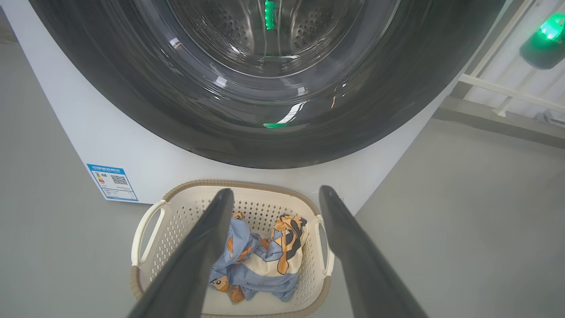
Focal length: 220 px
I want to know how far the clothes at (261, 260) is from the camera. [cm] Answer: 38.1 centimetres
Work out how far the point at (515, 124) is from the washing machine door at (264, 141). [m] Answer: 1.494 metres
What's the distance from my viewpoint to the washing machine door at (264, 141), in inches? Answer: 12.4 inches
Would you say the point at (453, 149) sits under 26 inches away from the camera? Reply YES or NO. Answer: NO
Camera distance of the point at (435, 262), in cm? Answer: 53.0 centimetres
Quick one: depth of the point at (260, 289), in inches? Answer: 15.1 inches
